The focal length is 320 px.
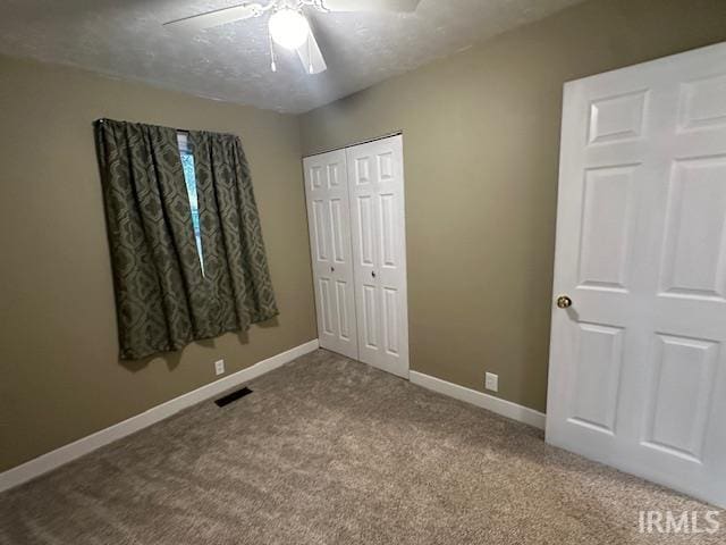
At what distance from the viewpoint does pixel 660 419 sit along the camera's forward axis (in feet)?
5.01

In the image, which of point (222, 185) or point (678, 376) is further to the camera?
point (222, 185)

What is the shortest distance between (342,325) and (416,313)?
91 centimetres

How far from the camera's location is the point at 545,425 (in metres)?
1.99

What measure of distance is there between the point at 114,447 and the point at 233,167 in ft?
7.04

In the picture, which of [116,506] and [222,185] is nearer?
[116,506]

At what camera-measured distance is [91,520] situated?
157 cm

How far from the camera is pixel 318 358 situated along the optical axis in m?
3.21

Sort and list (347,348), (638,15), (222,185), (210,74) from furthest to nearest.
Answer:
(347,348), (222,185), (210,74), (638,15)

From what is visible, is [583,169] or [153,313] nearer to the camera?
[583,169]

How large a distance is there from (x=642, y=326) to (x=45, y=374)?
10.7 ft

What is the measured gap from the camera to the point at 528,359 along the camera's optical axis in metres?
2.02

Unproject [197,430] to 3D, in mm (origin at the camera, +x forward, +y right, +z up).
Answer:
(2201, -1146, -1098)

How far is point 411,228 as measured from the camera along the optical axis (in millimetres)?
2439

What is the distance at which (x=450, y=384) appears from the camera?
2430 millimetres

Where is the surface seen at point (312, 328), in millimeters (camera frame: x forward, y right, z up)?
(3377, -538, -598)

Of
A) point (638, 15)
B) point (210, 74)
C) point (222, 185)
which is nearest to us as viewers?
point (638, 15)

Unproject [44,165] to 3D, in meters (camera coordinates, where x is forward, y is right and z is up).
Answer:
(1.84, -1.84, 0.62)

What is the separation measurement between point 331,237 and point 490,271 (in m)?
1.52

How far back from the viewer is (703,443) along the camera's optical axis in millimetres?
1437

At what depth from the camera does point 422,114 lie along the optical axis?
7.27 ft

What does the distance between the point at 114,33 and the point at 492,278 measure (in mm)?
2466

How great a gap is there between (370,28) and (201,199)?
1.64 meters
